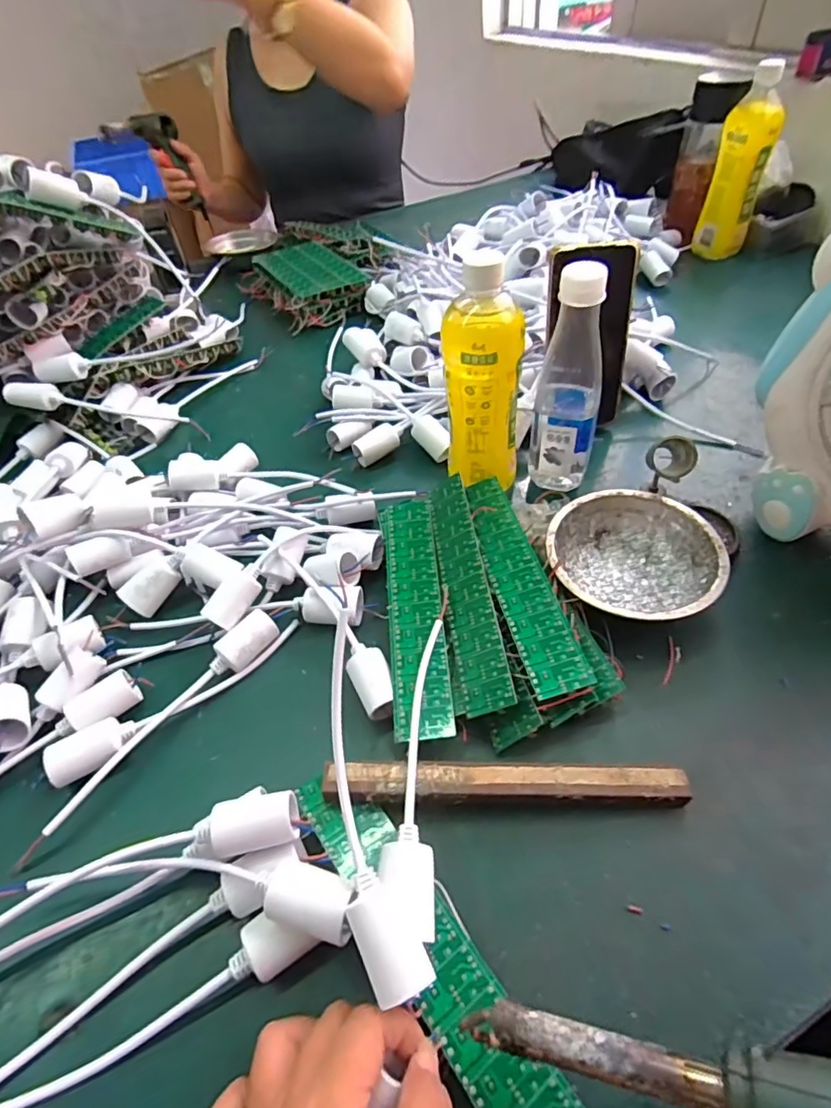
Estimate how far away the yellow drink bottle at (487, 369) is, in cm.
44.7
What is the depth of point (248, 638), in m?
0.371
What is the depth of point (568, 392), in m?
0.436
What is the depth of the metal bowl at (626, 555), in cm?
42.5
